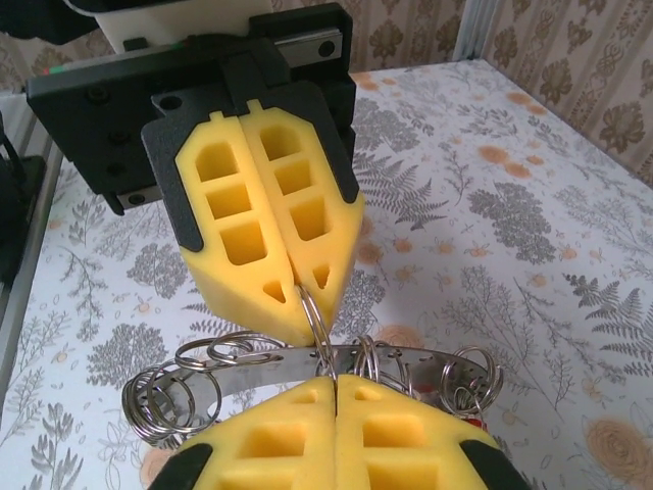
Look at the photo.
[request] For the surface at (537, 337) and the surface at (338, 32), whose distance to the camera is larger?
[A] the surface at (338, 32)
[B] the surface at (537, 337)
[reply] B
[request] What is the depth value of the surface at (517, 16)?
[A] 0.411 m
[B] 0.692 m
[C] 0.244 m
[reply] B
[request] Depth to the surface at (364, 66), please.
[A] 0.502 m
[B] 0.781 m
[reply] B
[request] How much distance separates the camera from the surface at (505, 233)?
[A] 0.110 m
[B] 0.435 m
[C] 0.055 m
[D] 0.219 m
[reply] B
[request] Can you tell me which is farther away, the surface at (253, 446) or the surface at (551, 405)?
[A] the surface at (253, 446)
[B] the surface at (551, 405)
[reply] B
